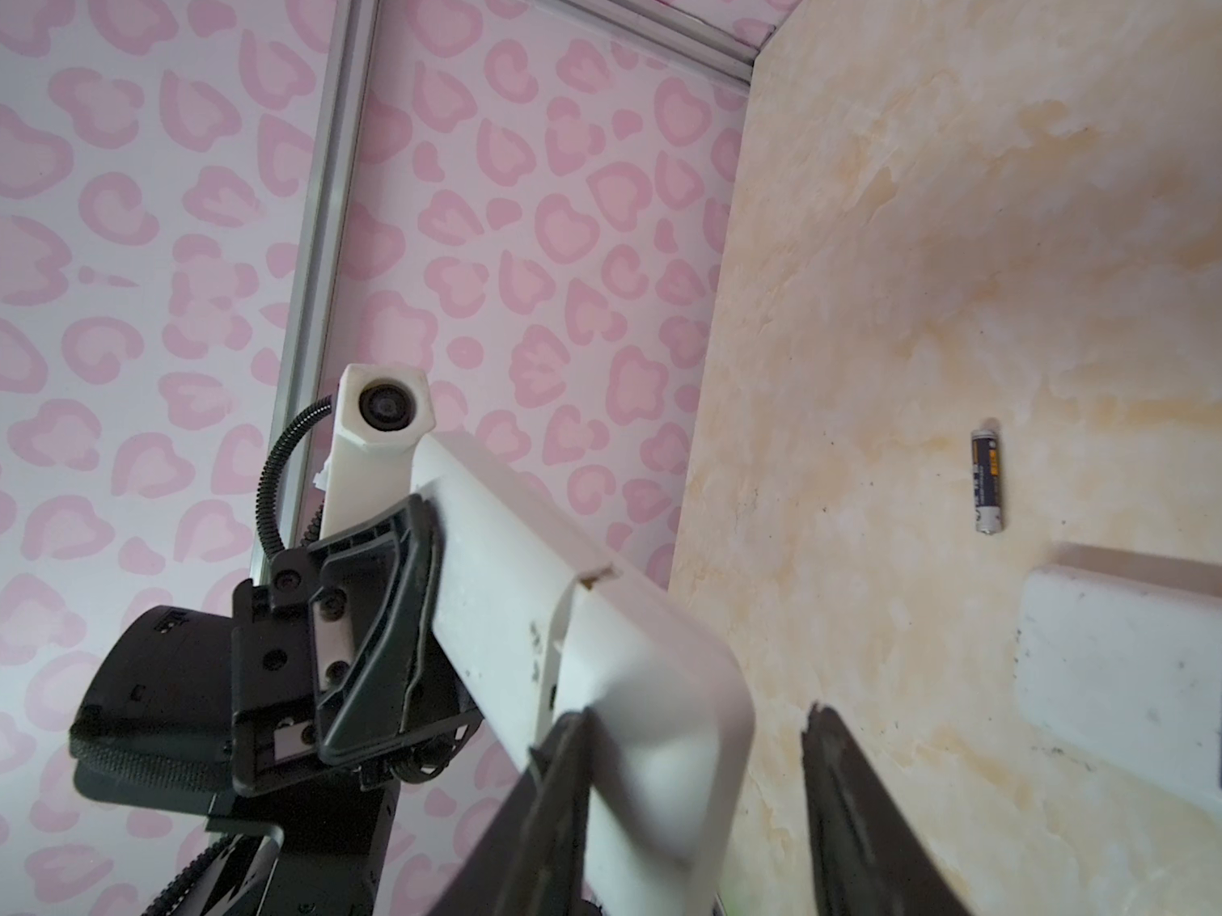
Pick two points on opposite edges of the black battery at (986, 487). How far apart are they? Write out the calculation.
Real span ≈ 4.4 cm
Endpoints: (984, 428), (989, 534)
Apparent span = √((989 − 984)² + (534 − 428)²) = 106 px
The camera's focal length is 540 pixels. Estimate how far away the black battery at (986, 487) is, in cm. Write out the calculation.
Depth = focal length × real span / apparent span = 540 × 4.4 / 106 = 22.4 cm
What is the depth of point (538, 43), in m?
0.60
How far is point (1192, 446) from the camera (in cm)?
17.5
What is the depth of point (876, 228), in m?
0.35
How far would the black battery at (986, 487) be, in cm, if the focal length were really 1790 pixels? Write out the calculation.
Depth = focal length × real span / apparent span = 1790 × 4.4 / 106 = 74.3 cm
